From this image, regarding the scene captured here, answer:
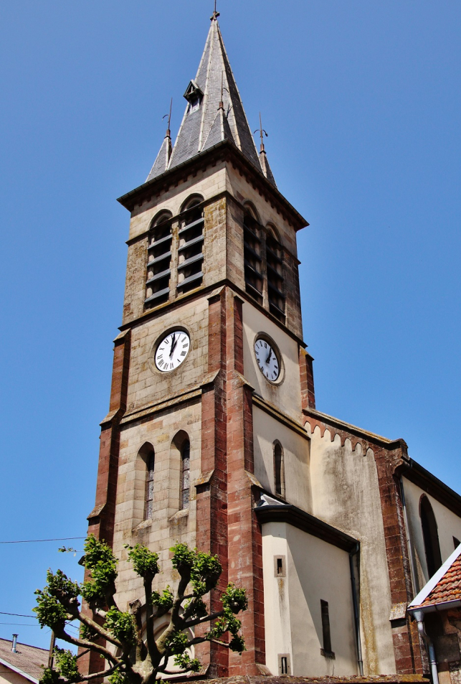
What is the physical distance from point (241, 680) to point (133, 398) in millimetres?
17190

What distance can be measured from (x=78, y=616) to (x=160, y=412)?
10040mm

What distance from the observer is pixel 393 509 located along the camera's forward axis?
23551mm

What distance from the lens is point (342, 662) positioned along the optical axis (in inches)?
853

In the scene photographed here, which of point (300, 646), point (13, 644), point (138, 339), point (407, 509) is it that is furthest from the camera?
point (13, 644)

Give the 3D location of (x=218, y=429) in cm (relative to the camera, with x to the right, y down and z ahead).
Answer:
(-38, 273, 2367)

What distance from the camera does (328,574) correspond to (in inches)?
889

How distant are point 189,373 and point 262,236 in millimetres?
8412

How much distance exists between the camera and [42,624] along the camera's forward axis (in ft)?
54.8

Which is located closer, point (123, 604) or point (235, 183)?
point (123, 604)

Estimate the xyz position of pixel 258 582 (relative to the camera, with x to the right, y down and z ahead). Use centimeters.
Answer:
(77, 660, 2082)

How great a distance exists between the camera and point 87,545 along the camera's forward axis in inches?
681

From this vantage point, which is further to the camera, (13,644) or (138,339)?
(13,644)

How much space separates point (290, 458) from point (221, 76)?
2270cm

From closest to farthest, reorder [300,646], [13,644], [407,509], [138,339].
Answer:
[300,646]
[407,509]
[138,339]
[13,644]

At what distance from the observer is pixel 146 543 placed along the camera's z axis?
23.6 metres

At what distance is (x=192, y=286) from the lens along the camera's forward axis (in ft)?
95.9

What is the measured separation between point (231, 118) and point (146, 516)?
20.7 meters

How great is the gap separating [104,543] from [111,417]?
941cm

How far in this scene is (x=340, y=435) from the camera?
26622 mm

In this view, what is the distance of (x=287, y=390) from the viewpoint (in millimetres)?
28445

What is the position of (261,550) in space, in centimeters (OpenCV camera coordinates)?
(88, 590, 2152)

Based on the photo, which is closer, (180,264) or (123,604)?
(123,604)
